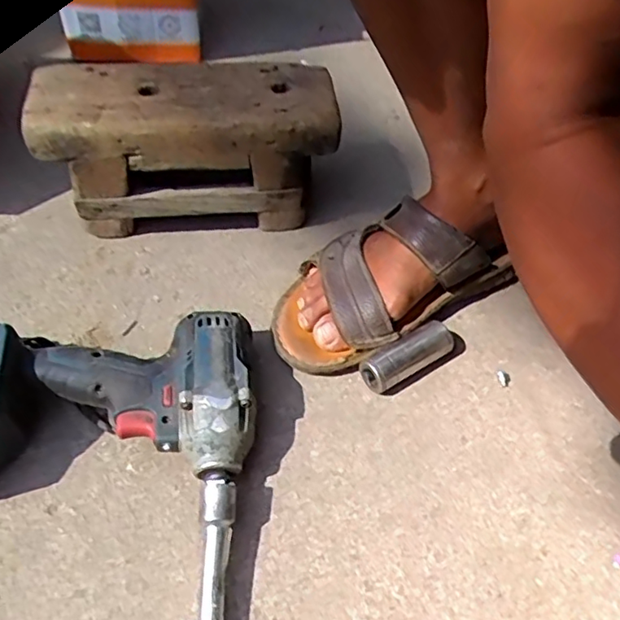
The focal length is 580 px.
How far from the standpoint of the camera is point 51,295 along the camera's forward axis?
1.625 ft

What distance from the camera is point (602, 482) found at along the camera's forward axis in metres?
0.436

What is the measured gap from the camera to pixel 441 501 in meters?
0.425

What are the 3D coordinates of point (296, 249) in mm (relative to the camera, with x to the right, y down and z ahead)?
(-13, -58, 556)

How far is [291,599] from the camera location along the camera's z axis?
381 mm

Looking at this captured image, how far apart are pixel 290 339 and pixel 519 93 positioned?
10.58 inches

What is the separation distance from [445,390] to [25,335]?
34.3cm

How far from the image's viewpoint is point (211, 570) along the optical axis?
36.6 centimetres

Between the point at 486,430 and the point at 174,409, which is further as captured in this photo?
the point at 486,430

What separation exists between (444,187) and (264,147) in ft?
0.498

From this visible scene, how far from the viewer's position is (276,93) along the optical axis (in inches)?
19.40

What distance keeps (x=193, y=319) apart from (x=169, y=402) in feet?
0.217

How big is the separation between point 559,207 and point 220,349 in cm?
24.9

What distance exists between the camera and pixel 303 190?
52.6 cm

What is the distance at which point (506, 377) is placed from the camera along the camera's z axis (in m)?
0.484

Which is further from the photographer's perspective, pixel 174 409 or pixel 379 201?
pixel 379 201

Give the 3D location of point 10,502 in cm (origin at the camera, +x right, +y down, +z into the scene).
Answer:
(-20.5, 13.2, 40.0)

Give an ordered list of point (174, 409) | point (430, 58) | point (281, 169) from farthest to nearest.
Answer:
1. point (281, 169)
2. point (174, 409)
3. point (430, 58)

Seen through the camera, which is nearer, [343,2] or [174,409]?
[174,409]

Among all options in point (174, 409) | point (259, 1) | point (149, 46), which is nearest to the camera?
point (174, 409)

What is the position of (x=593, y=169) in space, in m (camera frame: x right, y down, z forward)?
(0.124, -0.062, 0.256)

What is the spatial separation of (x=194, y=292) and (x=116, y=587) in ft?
0.784

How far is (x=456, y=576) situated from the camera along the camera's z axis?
394 millimetres
